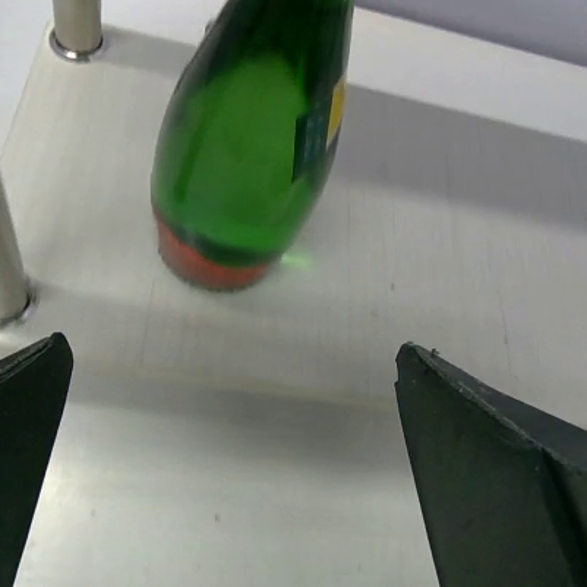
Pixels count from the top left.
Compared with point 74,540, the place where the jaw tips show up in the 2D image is higher.
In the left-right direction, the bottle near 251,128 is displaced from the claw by 4 mm to the right.
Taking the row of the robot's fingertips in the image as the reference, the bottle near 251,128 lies above it.
